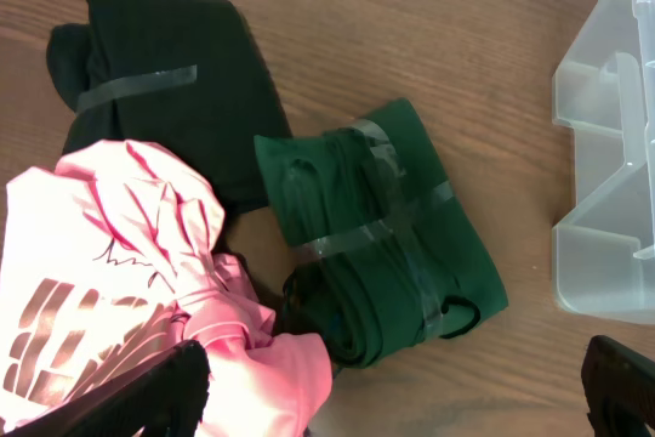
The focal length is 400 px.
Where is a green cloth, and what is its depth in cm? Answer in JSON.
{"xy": [353, 301], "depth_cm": 23.2}
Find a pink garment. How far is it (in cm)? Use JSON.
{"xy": [115, 285], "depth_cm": 22.5}
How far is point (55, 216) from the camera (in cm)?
22.1
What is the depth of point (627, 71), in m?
0.244
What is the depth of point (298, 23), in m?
0.356
